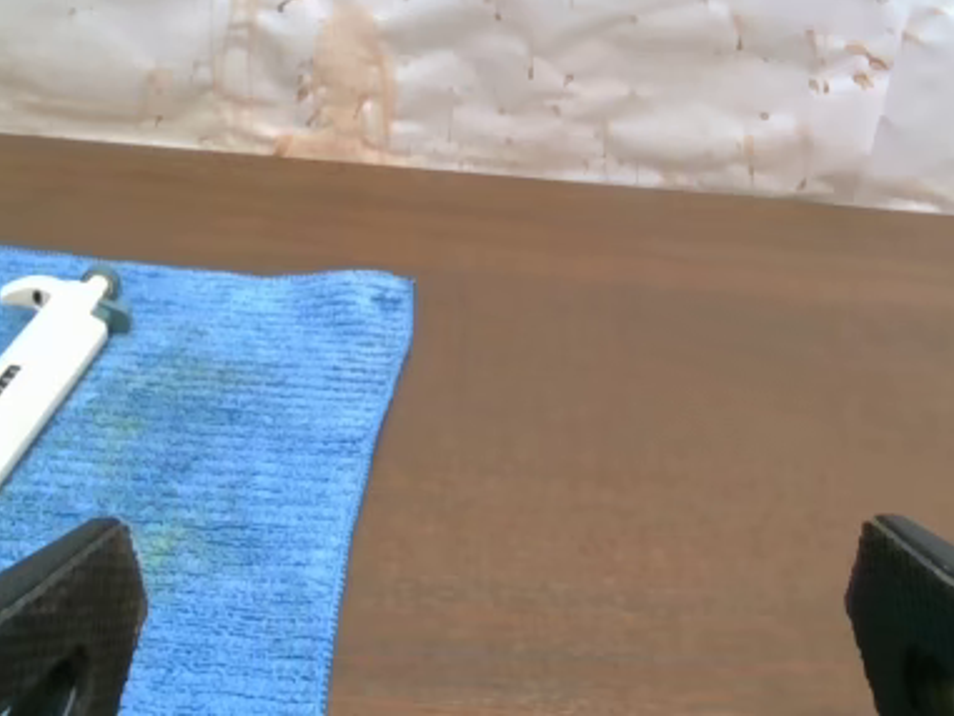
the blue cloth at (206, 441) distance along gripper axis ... 18.9 centimeters
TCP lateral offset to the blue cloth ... Left 12.3 centimeters
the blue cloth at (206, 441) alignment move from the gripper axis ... Left 12.3 centimeters, down 13.9 centimeters
